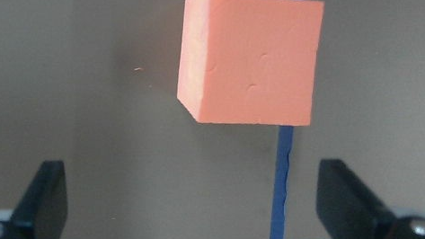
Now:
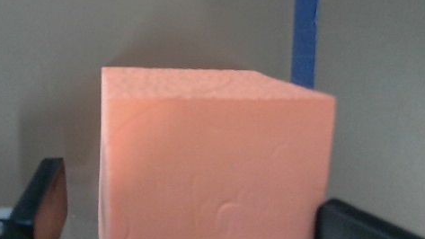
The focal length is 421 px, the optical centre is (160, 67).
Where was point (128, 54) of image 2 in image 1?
out of view
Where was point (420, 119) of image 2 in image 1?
[372, 38]
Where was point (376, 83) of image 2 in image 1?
[344, 12]
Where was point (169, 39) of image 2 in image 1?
out of view
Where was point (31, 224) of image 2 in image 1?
on the gripper
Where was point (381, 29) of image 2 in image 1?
out of view
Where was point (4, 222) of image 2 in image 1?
on the gripper
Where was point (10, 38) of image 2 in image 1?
out of view
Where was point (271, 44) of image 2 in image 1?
out of view
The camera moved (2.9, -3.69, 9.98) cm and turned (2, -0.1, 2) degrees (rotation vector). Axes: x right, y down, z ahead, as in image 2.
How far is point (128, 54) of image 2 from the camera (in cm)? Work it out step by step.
Match in image 1: out of view, so can't triangulate
Estimated depth ≈ 15.8 cm
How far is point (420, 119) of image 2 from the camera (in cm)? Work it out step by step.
Match in image 1: (372, 38)
Lens distortion: small
With the camera's turn undone = (372, 38) rotated by (-2, 0.1, -2) degrees = (372, 45)
Shift in y = 45 - 119 = -74 px
Pixels from centre = 45 - 67 = -22 px
Depth = (focal length · move down - pixels from centre · move ahead) / shift = (421 · (-3.69) - (-22) · 9.98) / (-74) = (-1553.49 - (-219.56)) / (-74) = -1333.93 / (-74) = 18.0 cm
